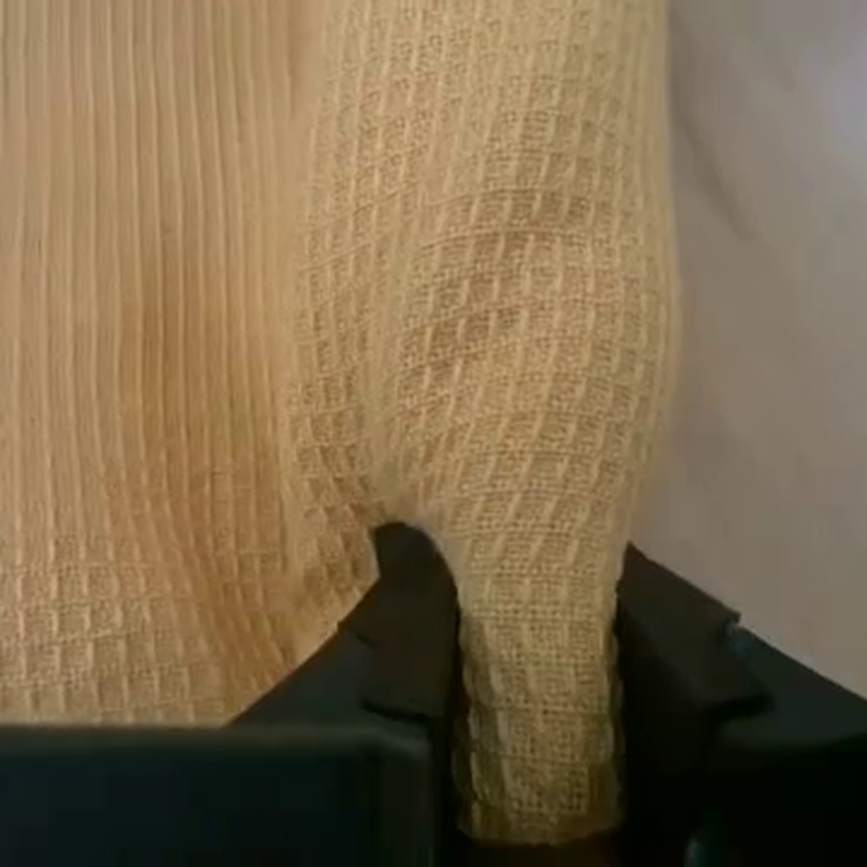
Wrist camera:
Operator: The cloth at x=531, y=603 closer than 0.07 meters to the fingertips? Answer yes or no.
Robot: yes
